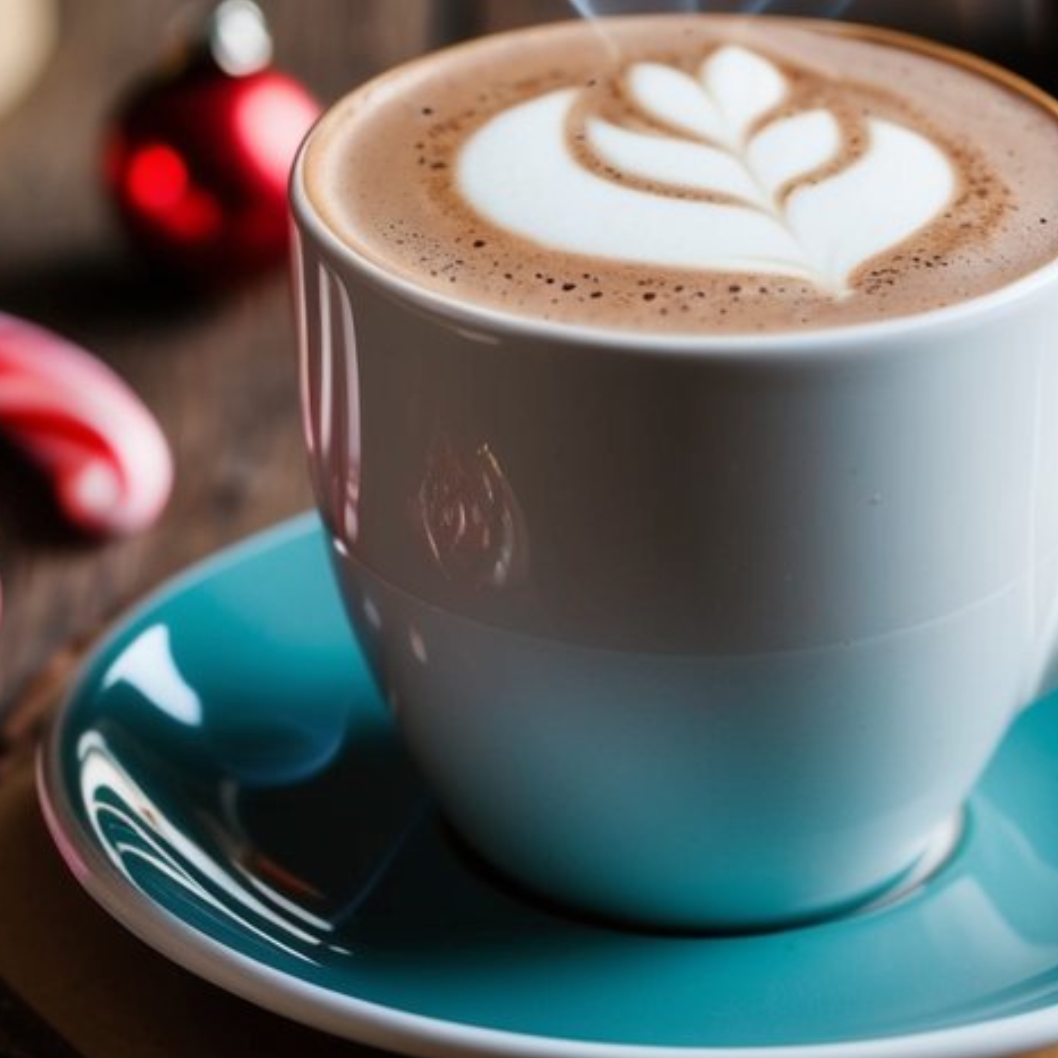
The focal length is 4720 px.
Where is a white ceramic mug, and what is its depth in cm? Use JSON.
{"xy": [764, 553], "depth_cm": 52.5}
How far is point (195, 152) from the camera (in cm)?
74.1
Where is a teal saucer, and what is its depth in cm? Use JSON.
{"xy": [504, 982], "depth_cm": 53.7}
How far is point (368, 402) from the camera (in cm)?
53.7
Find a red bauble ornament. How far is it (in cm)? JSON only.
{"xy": [211, 155], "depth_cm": 74.0}
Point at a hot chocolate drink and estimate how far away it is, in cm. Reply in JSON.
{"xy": [698, 175], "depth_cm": 55.5}
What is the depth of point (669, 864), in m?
0.546
